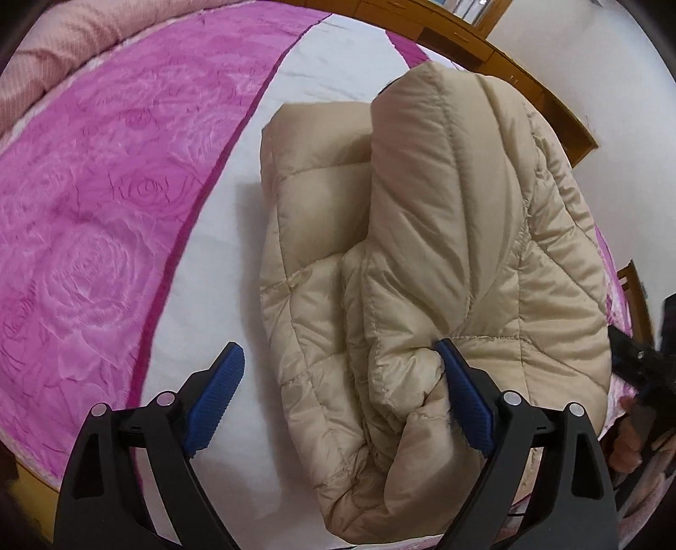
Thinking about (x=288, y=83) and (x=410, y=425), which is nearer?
(x=410, y=425)

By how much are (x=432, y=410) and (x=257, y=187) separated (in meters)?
0.179

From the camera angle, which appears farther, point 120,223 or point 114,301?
point 120,223

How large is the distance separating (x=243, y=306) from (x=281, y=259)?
43 mm

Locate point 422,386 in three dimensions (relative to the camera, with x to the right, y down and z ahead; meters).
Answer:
(0.031, 0.040, 0.087)

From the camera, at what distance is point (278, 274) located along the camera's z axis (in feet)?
0.379

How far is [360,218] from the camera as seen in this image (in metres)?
0.123

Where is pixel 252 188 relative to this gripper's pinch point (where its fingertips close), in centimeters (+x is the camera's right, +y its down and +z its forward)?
(-6.3, -10.0, 4.9)

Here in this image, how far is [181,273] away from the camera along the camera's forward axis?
13.4 centimetres

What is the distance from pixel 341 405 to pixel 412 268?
6.1cm

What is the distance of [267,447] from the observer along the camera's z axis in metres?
0.108

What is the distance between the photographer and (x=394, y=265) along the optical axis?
0.096 m

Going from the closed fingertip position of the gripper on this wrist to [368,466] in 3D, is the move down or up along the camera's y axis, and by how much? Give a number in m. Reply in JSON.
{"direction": "down", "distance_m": 0.045}

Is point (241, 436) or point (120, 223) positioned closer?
point (241, 436)

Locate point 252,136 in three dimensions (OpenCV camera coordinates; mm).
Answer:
(-79, -129, 208)

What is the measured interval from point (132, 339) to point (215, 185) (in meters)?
0.123

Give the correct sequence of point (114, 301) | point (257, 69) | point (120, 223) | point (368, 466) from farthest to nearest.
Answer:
point (257, 69), point (120, 223), point (114, 301), point (368, 466)

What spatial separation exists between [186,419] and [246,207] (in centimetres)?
14.3

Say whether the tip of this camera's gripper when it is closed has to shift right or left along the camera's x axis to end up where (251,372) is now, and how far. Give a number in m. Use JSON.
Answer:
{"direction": "left", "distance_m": 0.044}

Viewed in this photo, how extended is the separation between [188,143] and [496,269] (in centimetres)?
24.9

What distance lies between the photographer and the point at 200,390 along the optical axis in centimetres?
7.3

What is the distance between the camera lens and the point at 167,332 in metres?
0.117

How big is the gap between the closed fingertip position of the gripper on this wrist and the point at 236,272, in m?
0.072

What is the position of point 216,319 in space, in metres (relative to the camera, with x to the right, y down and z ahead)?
(-0.065, 0.023, 0.130)

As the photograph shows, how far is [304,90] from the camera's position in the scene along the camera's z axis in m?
0.273

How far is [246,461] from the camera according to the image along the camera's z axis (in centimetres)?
10.1

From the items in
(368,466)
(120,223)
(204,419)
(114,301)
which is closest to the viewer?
(204,419)
